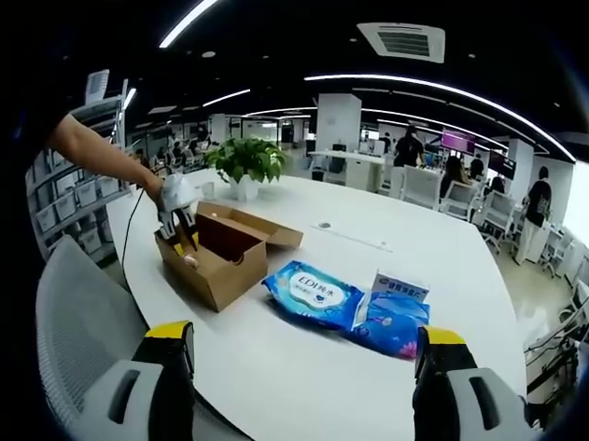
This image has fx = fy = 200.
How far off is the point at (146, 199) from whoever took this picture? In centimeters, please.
100.3 cm.
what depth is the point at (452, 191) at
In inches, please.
72.6 in.
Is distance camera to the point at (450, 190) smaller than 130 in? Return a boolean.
True
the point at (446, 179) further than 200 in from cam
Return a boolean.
False
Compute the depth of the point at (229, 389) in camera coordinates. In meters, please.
0.194 m.
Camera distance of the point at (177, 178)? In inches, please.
13.4 in.
